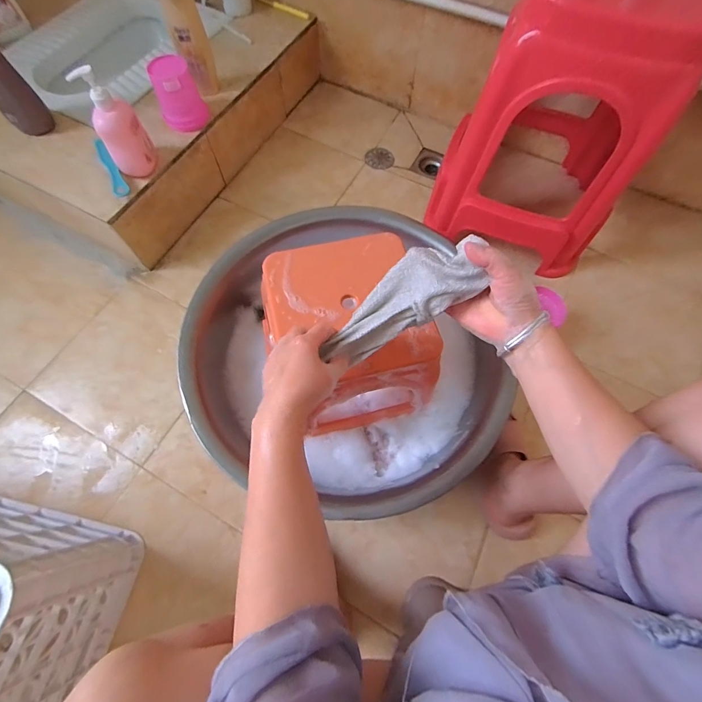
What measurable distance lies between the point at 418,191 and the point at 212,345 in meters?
0.685

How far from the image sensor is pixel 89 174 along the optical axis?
26.92 inches

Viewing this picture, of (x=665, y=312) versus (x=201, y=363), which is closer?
(x=201, y=363)

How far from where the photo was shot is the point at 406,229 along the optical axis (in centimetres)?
69.4

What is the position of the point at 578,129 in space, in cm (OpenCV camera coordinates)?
(57.5, -56.3, 86.9)

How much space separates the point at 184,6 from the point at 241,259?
0.506 metres

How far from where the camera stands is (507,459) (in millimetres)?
612

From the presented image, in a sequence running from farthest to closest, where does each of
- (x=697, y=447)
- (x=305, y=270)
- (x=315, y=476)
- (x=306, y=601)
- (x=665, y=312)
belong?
(x=665, y=312) → (x=315, y=476) → (x=305, y=270) → (x=697, y=447) → (x=306, y=601)

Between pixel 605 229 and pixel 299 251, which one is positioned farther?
pixel 605 229

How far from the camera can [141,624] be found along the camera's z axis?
23.50 inches

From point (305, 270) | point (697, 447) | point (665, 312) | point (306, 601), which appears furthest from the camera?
point (665, 312)

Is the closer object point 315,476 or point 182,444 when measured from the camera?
point 315,476

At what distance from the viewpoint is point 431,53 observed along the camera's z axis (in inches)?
34.55

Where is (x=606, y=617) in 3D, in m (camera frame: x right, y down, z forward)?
(0.162, 0.168, 0.234)

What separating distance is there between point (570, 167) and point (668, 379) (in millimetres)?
601

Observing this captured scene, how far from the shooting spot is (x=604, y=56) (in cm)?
47.8

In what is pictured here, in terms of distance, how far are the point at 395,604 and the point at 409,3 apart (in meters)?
1.248

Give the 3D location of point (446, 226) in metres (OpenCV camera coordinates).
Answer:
(0.226, -0.298, 0.825)

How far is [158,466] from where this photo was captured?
2.180 feet

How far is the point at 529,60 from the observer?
0.515m

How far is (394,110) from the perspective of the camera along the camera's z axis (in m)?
1.029

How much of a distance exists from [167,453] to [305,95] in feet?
3.525

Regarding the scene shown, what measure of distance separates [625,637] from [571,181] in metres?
1.100
